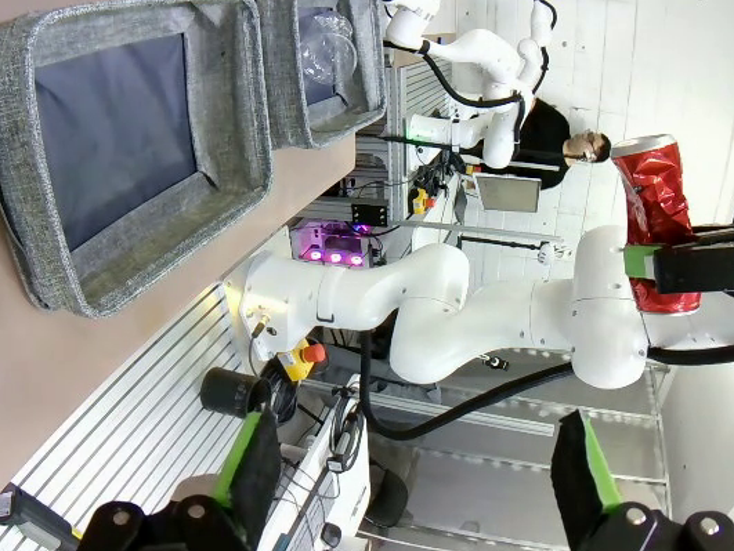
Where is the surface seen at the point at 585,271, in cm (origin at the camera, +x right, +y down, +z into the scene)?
(28.9, -0.8, 62.2)

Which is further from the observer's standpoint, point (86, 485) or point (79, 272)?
point (86, 485)

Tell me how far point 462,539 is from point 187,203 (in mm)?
3124

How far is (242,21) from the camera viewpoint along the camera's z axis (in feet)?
1.498

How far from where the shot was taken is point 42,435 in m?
0.355

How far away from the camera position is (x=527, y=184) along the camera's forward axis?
2650mm

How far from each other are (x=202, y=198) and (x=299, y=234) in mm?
2136

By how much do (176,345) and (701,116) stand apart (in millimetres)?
3314

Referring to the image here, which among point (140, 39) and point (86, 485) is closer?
point (140, 39)

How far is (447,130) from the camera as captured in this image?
6.088ft

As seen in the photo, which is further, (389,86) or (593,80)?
(593,80)

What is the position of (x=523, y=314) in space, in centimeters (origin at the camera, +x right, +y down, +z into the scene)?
(22.9, 5.6, 71.1)

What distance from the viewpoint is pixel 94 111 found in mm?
374

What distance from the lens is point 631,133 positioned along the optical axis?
9.518ft

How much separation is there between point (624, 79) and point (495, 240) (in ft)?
4.528

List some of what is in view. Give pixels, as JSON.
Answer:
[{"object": "red can", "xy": [657, 217]}]

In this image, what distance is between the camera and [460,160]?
253.5 cm

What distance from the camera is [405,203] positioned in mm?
1958
